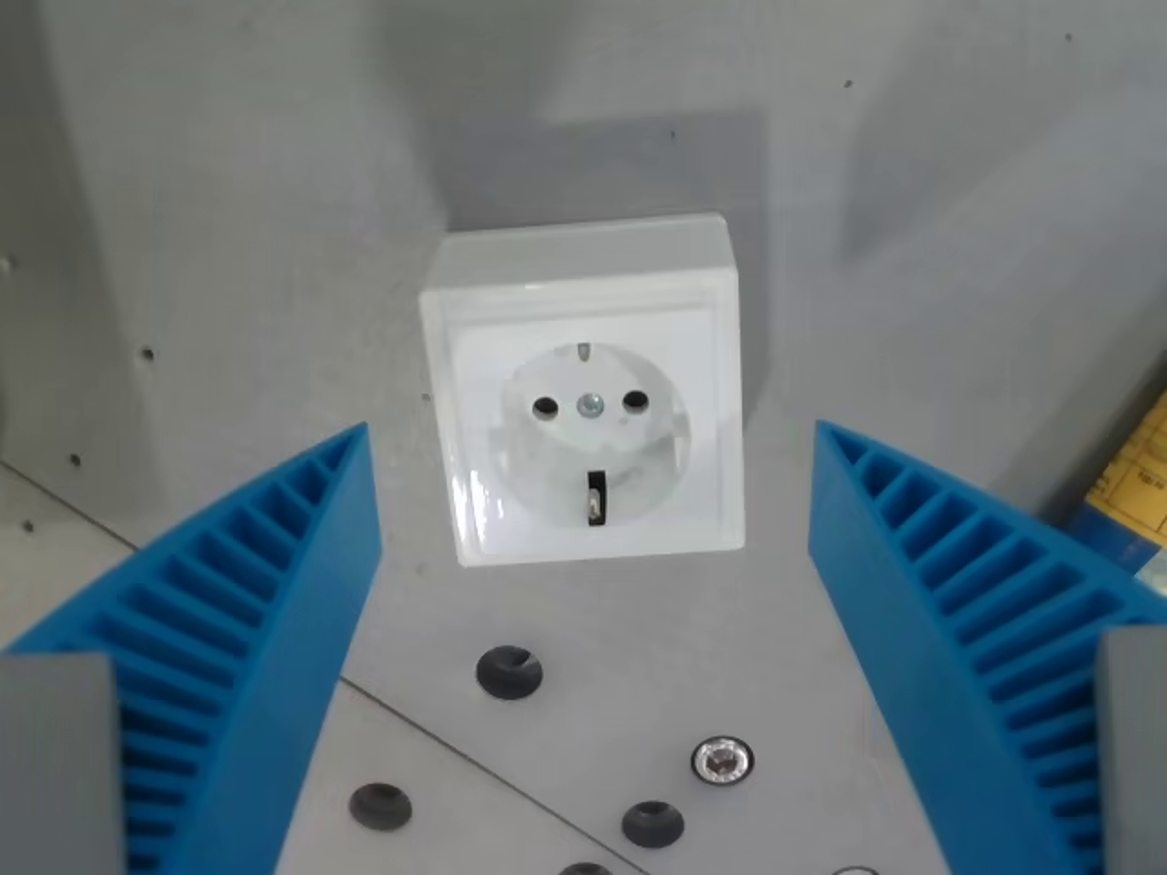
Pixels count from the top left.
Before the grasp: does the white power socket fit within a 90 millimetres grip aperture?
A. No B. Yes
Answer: B
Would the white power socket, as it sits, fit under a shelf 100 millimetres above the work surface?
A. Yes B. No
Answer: A
